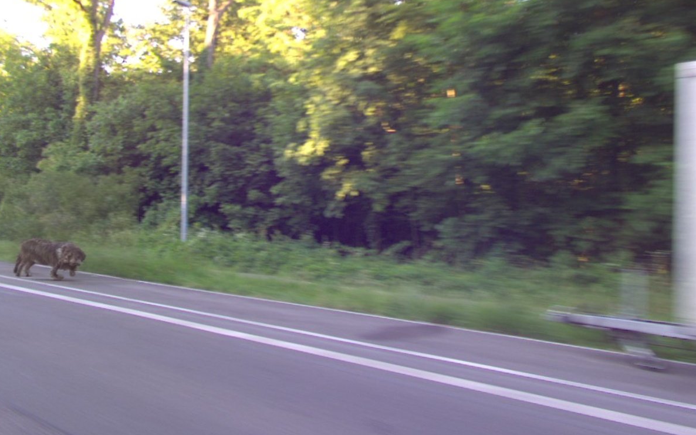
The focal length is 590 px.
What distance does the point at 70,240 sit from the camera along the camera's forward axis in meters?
12.3

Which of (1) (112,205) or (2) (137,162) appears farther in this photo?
(2) (137,162)

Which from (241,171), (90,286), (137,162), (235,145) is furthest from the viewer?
(137,162)

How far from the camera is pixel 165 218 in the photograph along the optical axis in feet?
75.3

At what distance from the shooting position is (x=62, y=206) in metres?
12.1

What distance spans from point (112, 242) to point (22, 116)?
20.7 metres

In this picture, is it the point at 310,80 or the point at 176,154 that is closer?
the point at 310,80

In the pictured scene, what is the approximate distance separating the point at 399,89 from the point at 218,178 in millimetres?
7406

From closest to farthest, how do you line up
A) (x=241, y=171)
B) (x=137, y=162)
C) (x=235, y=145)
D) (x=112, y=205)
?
(x=112, y=205), (x=241, y=171), (x=235, y=145), (x=137, y=162)

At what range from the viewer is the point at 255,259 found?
54.8 feet

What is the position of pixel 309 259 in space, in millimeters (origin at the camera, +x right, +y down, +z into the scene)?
(-1121, 1166, 16705)

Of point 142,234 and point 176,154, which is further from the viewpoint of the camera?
point 176,154

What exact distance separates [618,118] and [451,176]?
12.4 ft

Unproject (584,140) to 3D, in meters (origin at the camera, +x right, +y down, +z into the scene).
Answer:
(4.81, -1.55, 12.32)

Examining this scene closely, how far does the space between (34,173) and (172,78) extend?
898 centimetres

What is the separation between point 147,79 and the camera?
27.9m

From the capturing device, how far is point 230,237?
877 inches

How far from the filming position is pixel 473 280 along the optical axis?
43.1ft

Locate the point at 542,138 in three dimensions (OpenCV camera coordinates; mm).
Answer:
(4142, -1654, 12832)

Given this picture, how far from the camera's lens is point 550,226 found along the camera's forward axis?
45.4ft

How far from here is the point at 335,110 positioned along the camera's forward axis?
1564cm

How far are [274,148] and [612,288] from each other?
1267 cm

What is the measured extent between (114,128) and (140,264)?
1317 centimetres
